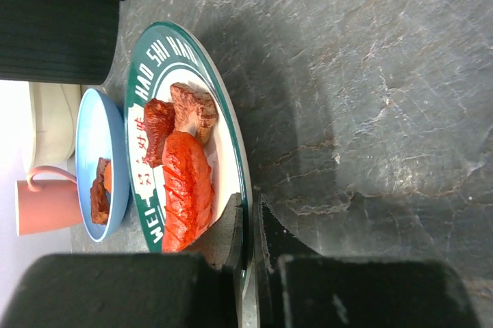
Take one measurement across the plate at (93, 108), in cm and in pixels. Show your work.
Physical size ≈ 19.0 cm
Edges: (94, 89), (108, 236)
Size in pixels = √((108 - 94)² + (236 - 89)²) = 148 px
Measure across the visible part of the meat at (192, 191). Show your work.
Physical size ≈ 2.8 cm
Edges: (165, 191), (213, 191)
Size in pixels = 213 - 165 = 48 px
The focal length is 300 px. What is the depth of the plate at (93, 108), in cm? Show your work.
Distance = focal length × physical size / size in pixels = 300 × 19.0 / 148 = 38.5 cm
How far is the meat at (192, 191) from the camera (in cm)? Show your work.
Distance = focal length × physical size / size in pixels = 300 × 2.8 / 48 = 17.5 cm
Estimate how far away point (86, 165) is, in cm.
45.2
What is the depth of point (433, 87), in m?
0.11
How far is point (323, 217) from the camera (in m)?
0.14
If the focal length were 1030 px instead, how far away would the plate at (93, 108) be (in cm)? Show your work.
Distance = focal length × physical size / size in pixels = 1030 × 19.0 / 148 = 132.2 cm
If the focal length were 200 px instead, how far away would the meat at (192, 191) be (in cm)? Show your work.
Distance = focal length × physical size / size in pixels = 200 × 2.8 / 48 = 11.7 cm
